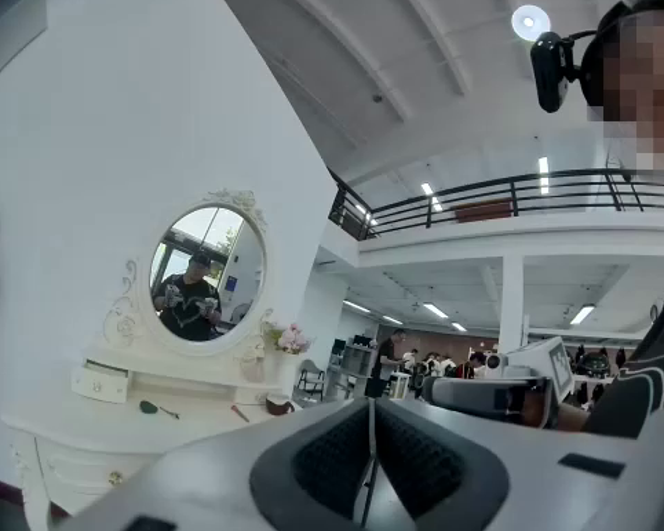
### Looking at this photo, what's the depth of the point at (453, 291)?
a: 3.8 meters b: 1.0 meters c: 2.0 meters
a

### From where this photo was taken, how far away is the point at (321, 184)?
a: 0.7 meters b: 2.5 meters c: 1.3 meters
c

### farther from camera: the point at (378, 196) than the point at (324, 417)?
a: No b: Yes
b

### From where the camera stands, is the point at (291, 367) or the point at (511, 334) closer?
a: the point at (511, 334) b: the point at (291, 367)
b

### Find the depth of the point at (525, 334).
a: 1.0 meters b: 1.5 meters
b

